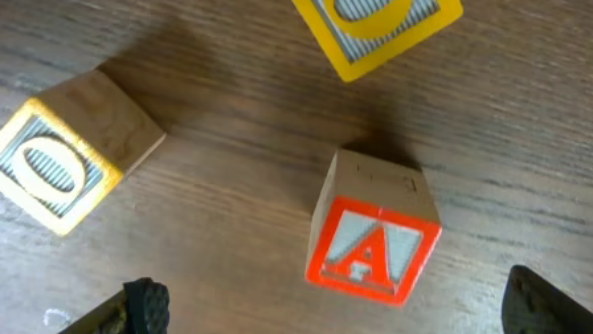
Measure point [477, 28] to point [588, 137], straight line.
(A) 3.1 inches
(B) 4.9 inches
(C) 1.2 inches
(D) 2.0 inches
D
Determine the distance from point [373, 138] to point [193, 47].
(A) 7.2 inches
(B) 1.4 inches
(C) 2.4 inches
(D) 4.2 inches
C
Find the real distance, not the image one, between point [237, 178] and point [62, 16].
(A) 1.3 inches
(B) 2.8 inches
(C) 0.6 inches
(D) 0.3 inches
B
